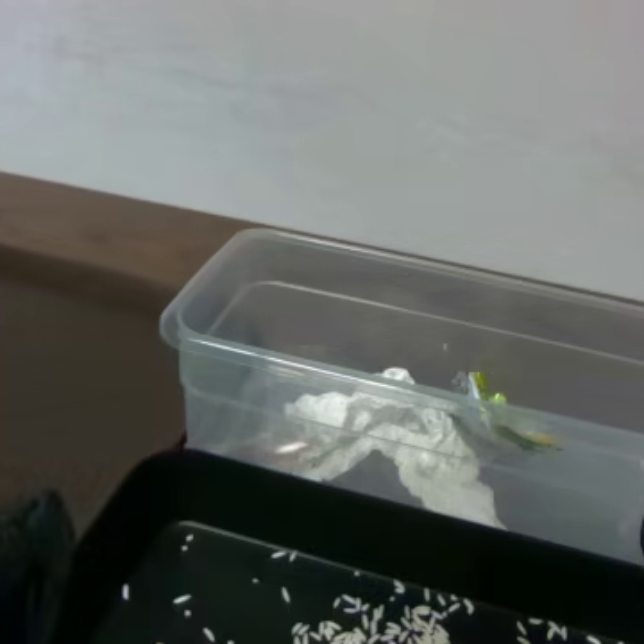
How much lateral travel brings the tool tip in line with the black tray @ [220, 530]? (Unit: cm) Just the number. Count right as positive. -6.2
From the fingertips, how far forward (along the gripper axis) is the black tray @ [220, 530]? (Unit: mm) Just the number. 142
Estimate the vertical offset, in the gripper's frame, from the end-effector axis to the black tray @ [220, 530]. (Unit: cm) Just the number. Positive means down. 14.0
